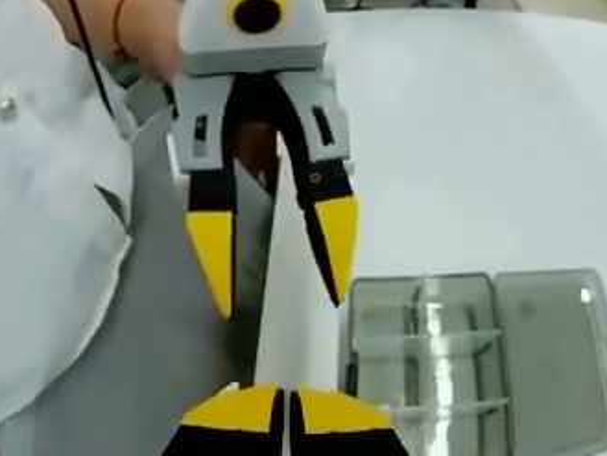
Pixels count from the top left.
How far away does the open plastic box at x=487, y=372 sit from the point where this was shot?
273 mm
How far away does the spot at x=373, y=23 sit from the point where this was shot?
665 mm
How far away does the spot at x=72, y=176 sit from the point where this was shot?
208 mm
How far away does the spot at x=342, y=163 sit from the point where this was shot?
191 mm
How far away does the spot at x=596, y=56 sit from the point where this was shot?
537 mm
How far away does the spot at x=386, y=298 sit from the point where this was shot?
325 mm
